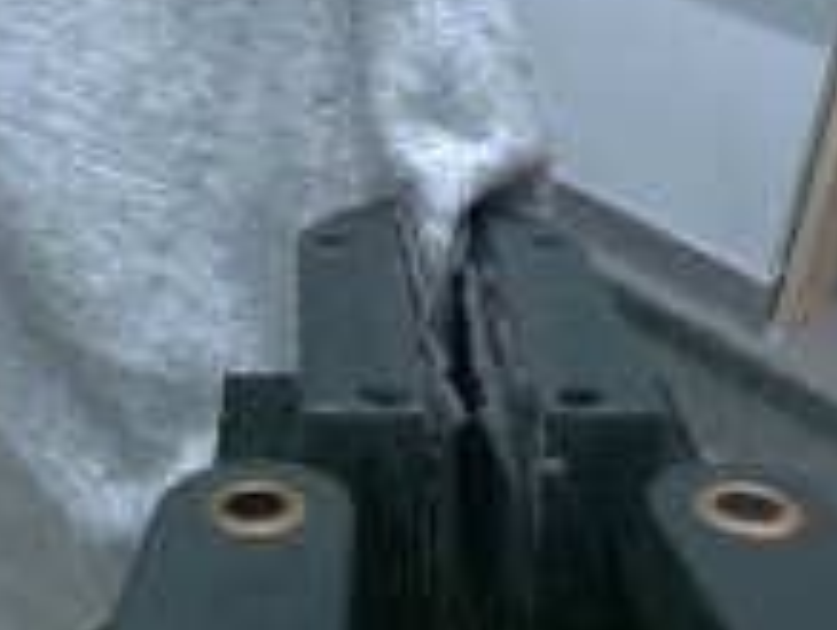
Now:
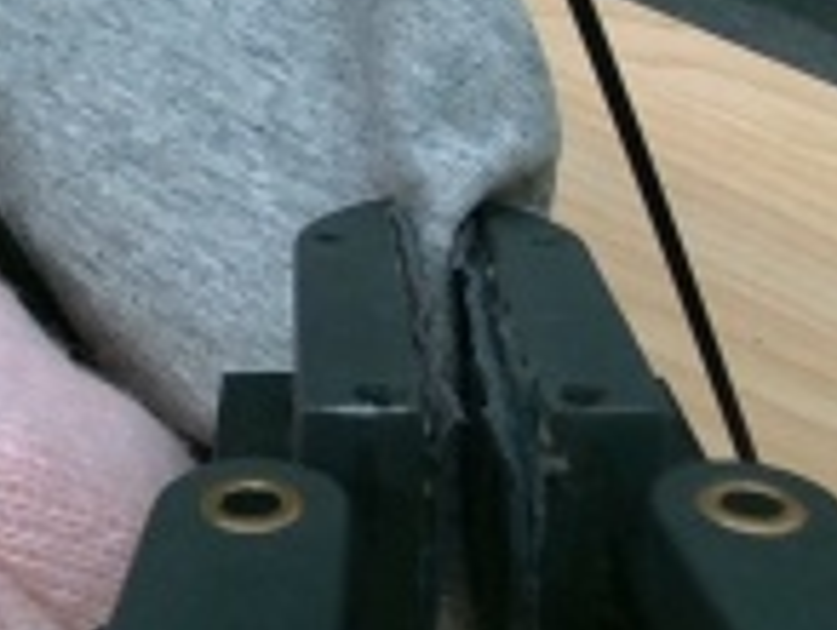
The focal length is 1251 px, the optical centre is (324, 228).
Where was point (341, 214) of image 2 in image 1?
moved
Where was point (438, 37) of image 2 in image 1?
moved
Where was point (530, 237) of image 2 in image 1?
on the gripper
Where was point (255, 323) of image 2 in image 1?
out of view
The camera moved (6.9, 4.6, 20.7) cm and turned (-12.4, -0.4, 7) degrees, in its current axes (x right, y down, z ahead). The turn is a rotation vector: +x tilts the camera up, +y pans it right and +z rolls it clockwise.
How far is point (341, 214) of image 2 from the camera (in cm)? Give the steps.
Match in image 1: it moved, so can't triangulate
Estimated depth ≈ 10.1 cm
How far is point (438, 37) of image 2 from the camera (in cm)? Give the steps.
Match in image 1: it moved, so can't triangulate
Estimated depth ≈ 10.2 cm
